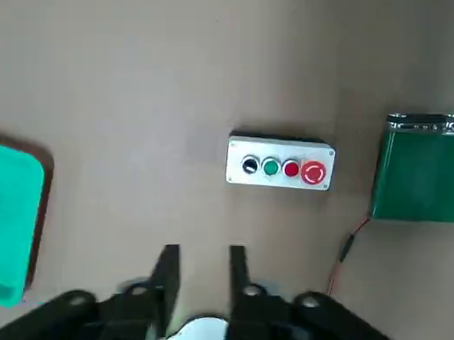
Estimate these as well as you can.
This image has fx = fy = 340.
> Which way should the camera turn, left or right, for the small red button at column 313, row 171 to leave the frame before whatever is at the centre of the current view does?
Left
> Would placing the small red button at column 313, row 171 require less free space than placing the control box at column 259, row 161?
Yes
> If the camera can't move and both are equally far away, which of the small red button at column 313, row 171 or the control box at column 259, row 161 would need a more telephoto setting to fill the picture?
The small red button
